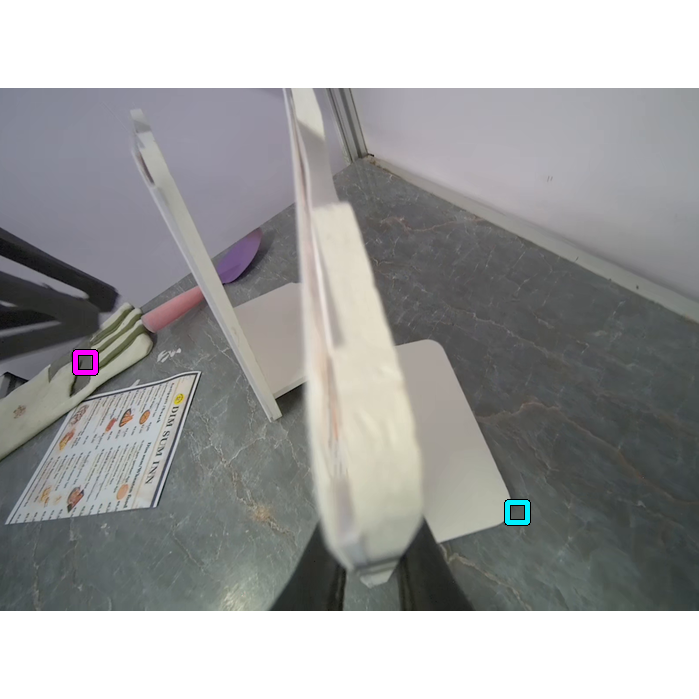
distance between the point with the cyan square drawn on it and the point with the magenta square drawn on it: 22.6 inches.
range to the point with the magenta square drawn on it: 18.2 inches.
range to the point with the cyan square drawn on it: 7.4 inches.
